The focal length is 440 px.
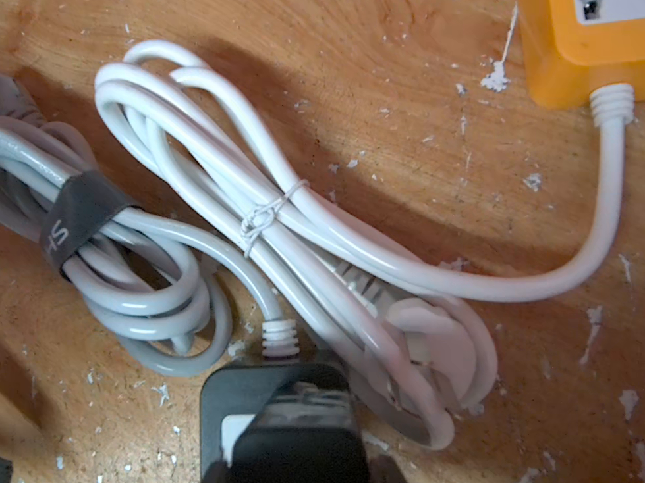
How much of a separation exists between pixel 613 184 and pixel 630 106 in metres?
0.028

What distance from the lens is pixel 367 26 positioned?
0.670 ft

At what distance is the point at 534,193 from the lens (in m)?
0.181

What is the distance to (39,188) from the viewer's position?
17.5 centimetres

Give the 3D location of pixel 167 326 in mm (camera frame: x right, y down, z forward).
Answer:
(-57, 29, 160)

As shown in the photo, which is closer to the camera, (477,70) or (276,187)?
(276,187)

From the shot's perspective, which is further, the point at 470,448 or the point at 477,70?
the point at 477,70

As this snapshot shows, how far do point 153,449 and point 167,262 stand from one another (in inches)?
3.02

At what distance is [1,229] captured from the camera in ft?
0.698

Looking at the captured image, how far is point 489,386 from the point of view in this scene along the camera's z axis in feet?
0.519

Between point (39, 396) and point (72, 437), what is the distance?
2.4cm

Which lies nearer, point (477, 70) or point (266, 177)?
point (266, 177)

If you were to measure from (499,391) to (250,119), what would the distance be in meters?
0.134

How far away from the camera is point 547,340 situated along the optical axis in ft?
0.562

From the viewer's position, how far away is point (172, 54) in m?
0.186

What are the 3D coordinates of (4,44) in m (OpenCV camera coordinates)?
(-0.176, -0.101, 0.234)

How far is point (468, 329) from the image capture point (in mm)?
153

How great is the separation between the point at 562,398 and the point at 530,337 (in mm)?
22

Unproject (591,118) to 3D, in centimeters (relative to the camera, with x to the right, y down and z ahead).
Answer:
(10.8, -4.7, 18.3)

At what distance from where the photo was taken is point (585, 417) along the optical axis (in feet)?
0.542

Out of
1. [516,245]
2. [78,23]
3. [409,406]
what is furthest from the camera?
[78,23]

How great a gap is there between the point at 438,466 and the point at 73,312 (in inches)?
6.61

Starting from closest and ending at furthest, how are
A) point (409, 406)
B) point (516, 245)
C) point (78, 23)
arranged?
point (409, 406) < point (516, 245) < point (78, 23)
